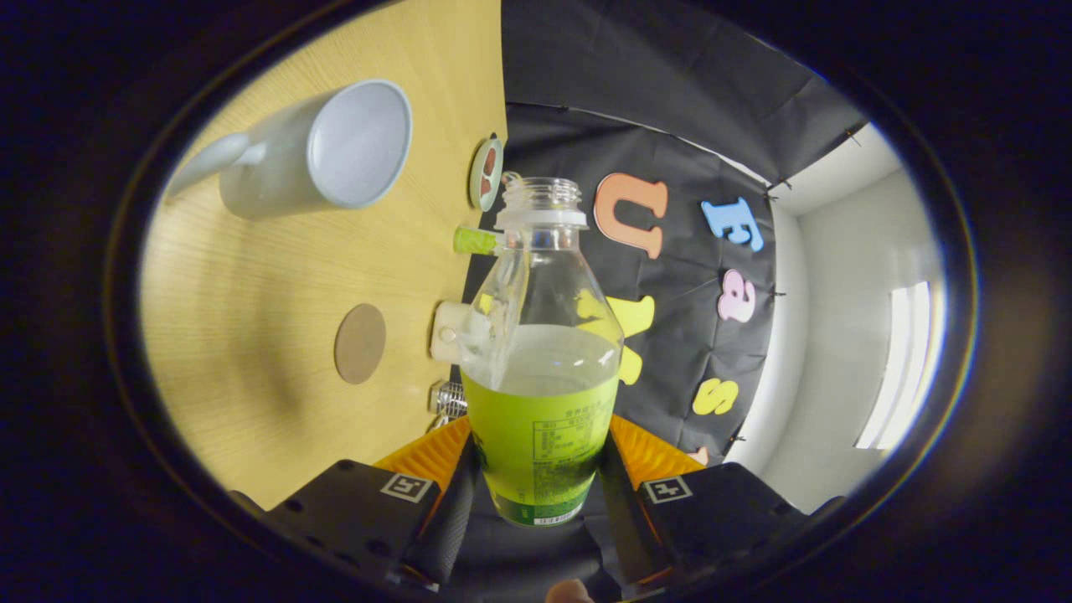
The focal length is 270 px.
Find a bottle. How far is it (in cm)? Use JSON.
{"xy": [541, 337], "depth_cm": 9.0}
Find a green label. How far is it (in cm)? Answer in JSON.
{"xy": [538, 432], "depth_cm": 8.9}
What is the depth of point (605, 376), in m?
0.09
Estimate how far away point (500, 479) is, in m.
0.10
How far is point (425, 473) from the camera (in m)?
0.08
